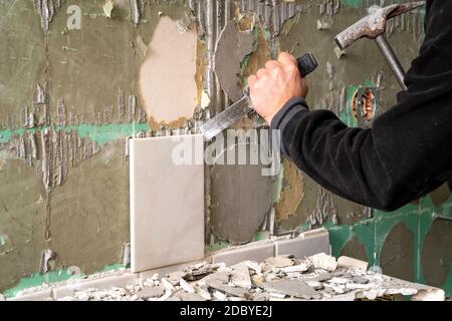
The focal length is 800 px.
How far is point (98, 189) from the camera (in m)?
1.702
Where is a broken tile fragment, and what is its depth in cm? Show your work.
Location: (292, 289)
Endpoints: (263, 283), (320, 295)
Size in pixels = √((320 − 263)² + (295 − 283)²) = 58 px
Real size ≈ 12.4 cm
Distance = focal length × real size ÷ size in pixels = 800 × 12.4 ÷ 58 = 171.0 cm
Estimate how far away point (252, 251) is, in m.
1.938
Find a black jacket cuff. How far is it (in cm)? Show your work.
Location: (285, 119)
Endpoints: (282, 153), (296, 97)
Size in pixels = √((296 − 282)² + (153 − 97)²) = 58 px
Real size ≈ 10.7 cm
Distance = focal length × real size ÷ size in pixels = 800 × 10.7 ÷ 58 = 147.6 cm
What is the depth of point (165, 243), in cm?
179.1
